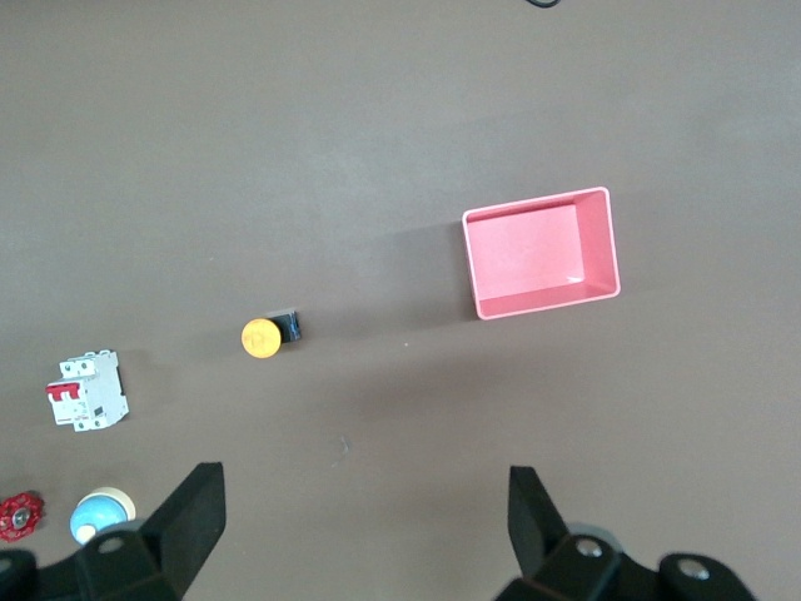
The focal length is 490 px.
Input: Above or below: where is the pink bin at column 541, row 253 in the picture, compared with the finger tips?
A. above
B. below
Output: A
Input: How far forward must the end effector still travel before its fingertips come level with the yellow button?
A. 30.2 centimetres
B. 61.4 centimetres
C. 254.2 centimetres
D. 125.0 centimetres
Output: A
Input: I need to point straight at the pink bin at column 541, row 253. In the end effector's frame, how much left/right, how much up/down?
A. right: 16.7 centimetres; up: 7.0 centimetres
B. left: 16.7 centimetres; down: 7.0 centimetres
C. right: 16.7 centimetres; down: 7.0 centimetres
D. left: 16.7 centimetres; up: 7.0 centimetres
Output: A
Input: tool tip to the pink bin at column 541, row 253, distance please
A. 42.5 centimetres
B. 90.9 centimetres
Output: A
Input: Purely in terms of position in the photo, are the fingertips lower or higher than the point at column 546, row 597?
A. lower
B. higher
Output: B
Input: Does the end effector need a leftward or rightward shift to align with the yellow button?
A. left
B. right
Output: A
